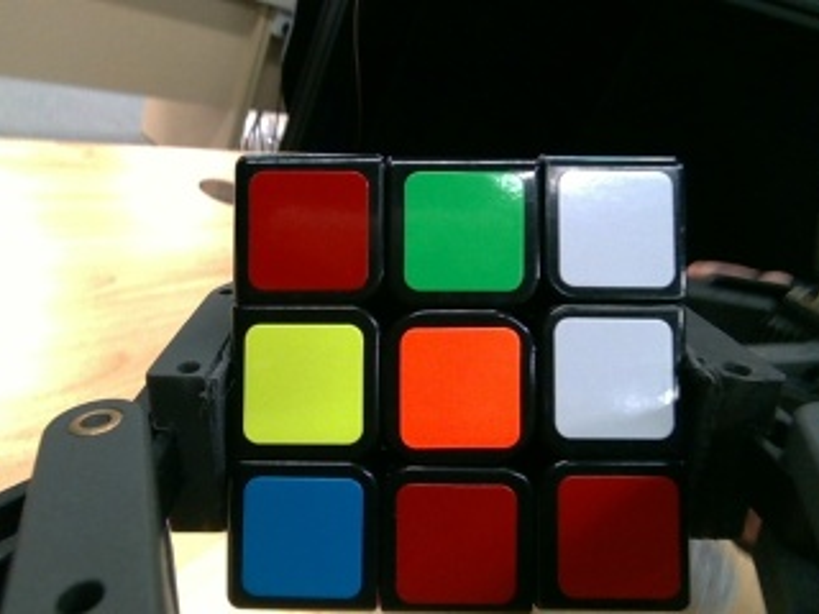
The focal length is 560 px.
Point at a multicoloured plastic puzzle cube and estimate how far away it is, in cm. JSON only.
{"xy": [456, 423], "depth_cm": 7.9}
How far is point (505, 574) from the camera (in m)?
0.08
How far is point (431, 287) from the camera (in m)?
0.08
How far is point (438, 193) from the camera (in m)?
0.08
